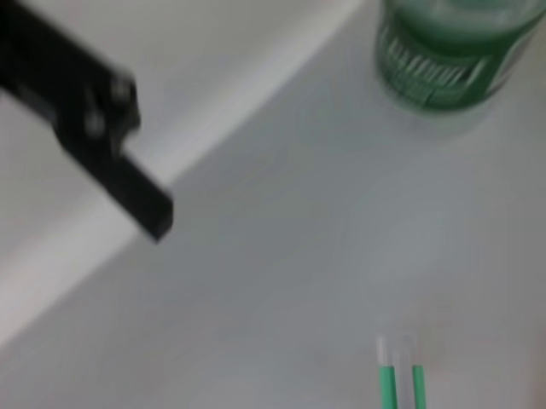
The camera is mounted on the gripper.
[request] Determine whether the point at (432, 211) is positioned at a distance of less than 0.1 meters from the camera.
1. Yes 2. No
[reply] 2.
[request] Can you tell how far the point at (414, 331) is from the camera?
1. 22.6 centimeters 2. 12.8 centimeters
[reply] 1.
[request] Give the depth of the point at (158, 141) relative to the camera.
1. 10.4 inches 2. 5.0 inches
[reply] 1.
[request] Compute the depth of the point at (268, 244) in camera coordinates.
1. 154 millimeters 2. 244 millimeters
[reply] 2.
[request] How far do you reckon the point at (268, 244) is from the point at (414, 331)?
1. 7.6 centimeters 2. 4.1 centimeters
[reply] 1.
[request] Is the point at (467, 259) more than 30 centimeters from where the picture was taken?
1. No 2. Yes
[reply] 1.
